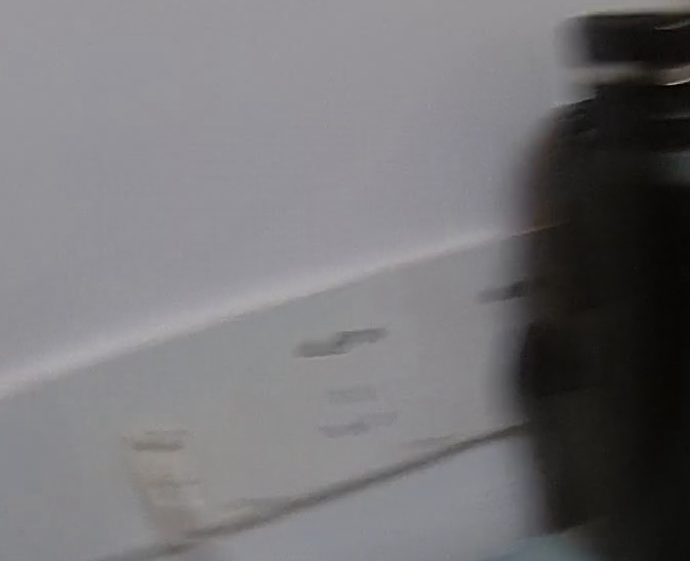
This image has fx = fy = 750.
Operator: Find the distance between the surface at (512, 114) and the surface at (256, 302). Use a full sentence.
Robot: The distance of the surface at (512, 114) from the surface at (256, 302) is about 13.3 cm.
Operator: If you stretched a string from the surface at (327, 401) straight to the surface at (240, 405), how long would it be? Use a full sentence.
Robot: The direct distance between the surface at (327, 401) and the surface at (240, 405) works out to 3.7 cm.
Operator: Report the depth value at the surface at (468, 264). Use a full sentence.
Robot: The surface at (468, 264) lies at roughly 32.2 cm from the camera.
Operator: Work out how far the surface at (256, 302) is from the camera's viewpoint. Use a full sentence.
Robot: The z-distance from the camera to the surface at (256, 302) is 29.7 cm.
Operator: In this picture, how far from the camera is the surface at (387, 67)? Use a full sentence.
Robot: The range from the camera to the surface at (387, 67) is 29.5 cm.
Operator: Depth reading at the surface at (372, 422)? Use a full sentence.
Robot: The distance from the camera to the surface at (372, 422) is 32.6 cm.
